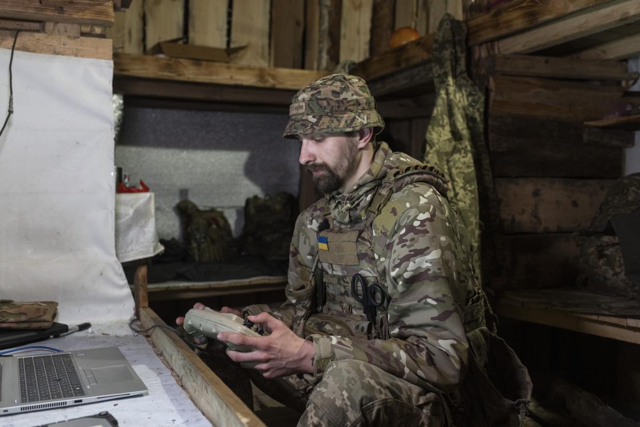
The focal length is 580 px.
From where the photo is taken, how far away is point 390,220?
2.11 m

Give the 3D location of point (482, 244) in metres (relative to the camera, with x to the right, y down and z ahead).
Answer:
(0.98, 0.19, 3.50)

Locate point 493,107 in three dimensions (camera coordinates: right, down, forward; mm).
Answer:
(1038, -635, 3449)

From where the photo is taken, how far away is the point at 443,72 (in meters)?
3.51

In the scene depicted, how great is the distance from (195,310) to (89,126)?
3.83ft

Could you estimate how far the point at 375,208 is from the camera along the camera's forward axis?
221cm

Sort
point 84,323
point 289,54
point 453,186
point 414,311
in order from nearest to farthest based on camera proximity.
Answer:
1. point 414,311
2. point 84,323
3. point 453,186
4. point 289,54

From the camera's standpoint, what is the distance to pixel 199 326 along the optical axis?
2.01m

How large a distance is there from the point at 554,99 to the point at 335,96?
201 cm

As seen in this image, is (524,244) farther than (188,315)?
Yes

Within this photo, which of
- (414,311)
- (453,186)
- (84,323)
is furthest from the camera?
(453,186)

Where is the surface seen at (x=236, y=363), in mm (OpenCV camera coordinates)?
(-343, 618, 2379)

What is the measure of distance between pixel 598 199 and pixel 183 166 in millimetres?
3652

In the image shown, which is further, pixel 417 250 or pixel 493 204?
pixel 493 204

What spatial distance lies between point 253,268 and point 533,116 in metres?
2.63

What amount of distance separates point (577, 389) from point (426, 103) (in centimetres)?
288

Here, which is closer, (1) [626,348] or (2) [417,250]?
(2) [417,250]

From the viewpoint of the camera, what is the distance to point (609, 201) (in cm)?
341

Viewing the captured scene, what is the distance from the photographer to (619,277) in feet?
10.9

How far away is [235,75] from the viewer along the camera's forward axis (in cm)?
448

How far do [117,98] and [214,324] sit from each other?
10.4 feet

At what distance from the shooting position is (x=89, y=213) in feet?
8.82

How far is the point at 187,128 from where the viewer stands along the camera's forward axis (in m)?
5.61
